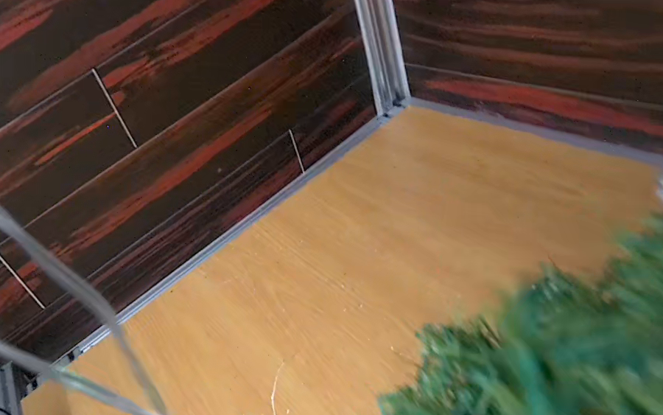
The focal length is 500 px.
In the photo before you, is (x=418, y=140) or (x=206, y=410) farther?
(x=418, y=140)

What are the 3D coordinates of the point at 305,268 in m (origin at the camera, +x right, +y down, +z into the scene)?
(-0.036, 0.073, 0.617)

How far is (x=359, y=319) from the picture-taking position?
535 mm

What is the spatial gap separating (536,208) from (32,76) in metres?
0.600

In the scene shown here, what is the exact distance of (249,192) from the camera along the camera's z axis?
81.3 cm

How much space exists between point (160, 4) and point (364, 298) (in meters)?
0.434

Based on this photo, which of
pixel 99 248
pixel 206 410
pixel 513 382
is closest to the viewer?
pixel 513 382

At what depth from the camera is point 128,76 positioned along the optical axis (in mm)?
633

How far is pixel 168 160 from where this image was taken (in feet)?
2.310

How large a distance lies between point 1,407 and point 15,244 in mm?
205

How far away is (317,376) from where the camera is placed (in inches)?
19.36

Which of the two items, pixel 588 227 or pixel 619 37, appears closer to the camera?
pixel 588 227

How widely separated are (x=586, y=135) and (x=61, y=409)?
2.352ft

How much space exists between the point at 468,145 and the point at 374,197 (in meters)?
0.141

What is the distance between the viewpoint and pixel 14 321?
0.619m

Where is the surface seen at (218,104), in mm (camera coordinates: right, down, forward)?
(-172, -141, 731)

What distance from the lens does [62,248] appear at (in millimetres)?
638

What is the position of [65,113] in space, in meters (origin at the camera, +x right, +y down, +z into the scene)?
(-0.343, -0.114, 0.595)

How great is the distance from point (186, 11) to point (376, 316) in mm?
446

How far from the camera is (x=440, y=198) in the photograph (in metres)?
0.651

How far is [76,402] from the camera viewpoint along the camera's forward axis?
21.35 inches

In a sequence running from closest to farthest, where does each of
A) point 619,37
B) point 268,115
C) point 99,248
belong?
point 619,37, point 99,248, point 268,115

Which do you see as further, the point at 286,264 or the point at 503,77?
the point at 503,77
